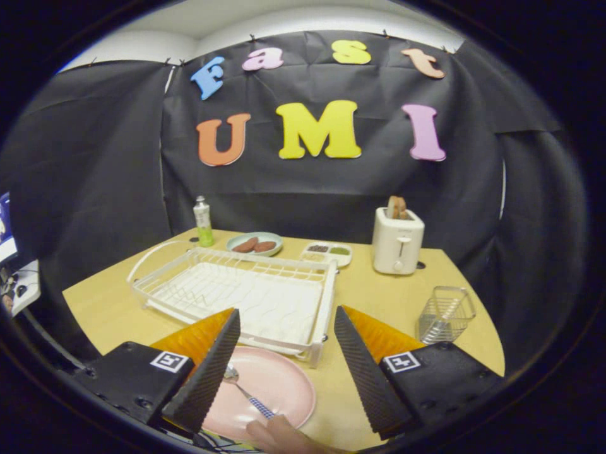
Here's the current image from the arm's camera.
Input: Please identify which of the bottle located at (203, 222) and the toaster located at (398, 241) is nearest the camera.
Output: the toaster
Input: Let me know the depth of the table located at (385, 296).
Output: 421 mm
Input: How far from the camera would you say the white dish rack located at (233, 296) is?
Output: 398 mm
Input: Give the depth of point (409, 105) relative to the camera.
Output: 630 mm
